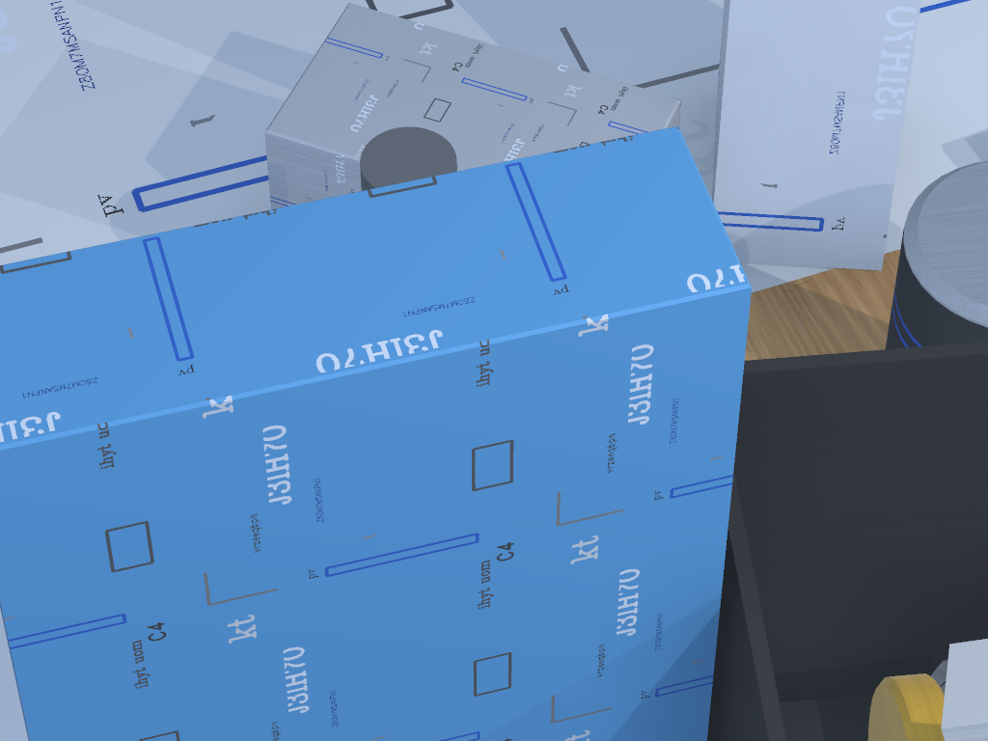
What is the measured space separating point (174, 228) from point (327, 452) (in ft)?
1.37

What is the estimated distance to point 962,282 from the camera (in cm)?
94.4

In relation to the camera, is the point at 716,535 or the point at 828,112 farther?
the point at 828,112

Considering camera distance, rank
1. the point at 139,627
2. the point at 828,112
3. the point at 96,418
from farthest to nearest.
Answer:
1. the point at 828,112
2. the point at 139,627
3. the point at 96,418

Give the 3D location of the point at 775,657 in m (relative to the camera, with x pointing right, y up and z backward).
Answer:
(0.088, -0.090, -0.952)

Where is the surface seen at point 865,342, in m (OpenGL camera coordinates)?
(0.131, 0.010, -1.073)

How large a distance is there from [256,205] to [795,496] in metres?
0.30

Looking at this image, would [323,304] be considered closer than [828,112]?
Yes

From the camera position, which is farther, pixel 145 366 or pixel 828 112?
pixel 828 112

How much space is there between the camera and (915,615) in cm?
94.2

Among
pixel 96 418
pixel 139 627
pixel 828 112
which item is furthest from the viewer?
pixel 828 112

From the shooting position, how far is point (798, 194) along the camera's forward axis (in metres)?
1.07

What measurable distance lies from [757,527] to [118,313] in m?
0.27

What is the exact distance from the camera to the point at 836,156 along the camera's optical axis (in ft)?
3.45

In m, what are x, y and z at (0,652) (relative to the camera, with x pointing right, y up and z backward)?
(-0.161, -0.092, -0.988)

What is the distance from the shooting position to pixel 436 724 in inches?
31.71

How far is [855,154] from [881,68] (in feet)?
0.14

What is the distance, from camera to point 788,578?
0.92m

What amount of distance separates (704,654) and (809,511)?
0.305 feet

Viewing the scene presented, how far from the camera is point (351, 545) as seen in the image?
0.74 meters

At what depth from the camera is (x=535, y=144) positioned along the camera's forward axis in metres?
1.03

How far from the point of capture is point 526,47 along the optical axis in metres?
1.17
